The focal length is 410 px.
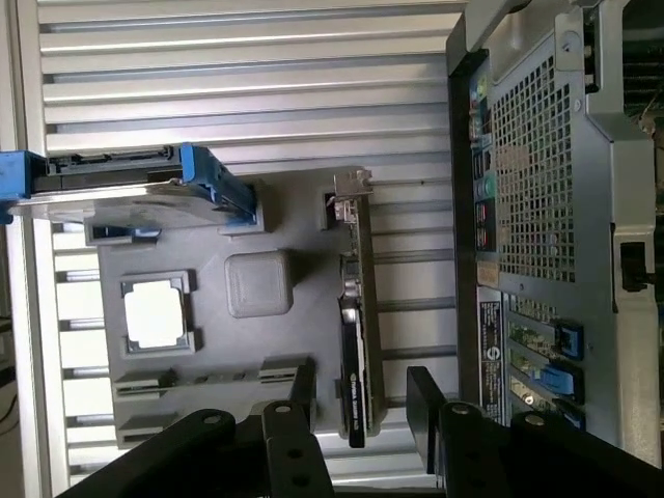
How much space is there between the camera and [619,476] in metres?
0.08

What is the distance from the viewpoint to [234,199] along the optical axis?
0.23 metres

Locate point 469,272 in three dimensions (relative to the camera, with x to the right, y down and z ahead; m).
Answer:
(0.106, 0.014, 0.313)

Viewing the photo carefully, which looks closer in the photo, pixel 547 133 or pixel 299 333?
pixel 547 133

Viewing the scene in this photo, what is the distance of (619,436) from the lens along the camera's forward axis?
15.9cm

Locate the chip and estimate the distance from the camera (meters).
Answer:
[156,314], 0.309 meters

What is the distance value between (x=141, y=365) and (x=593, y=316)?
1.005 ft

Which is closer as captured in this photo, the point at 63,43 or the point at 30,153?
the point at 30,153

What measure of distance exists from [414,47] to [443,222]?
0.469 ft

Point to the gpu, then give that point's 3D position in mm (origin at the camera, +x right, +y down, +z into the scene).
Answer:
(358, 332), at (17, 48, 249)

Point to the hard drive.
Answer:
[125,189]

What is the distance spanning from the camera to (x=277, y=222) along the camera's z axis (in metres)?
0.33

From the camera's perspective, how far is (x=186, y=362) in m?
0.32

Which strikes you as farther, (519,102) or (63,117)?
(63,117)

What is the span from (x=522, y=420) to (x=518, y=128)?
7.42 inches

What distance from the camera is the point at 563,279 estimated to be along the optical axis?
0.20 meters

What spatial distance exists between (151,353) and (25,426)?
0.13 metres

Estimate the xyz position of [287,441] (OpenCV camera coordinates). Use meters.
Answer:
(-0.009, 0.041, 0.089)

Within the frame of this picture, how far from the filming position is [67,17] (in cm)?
32.5

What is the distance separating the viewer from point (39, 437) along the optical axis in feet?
1.08
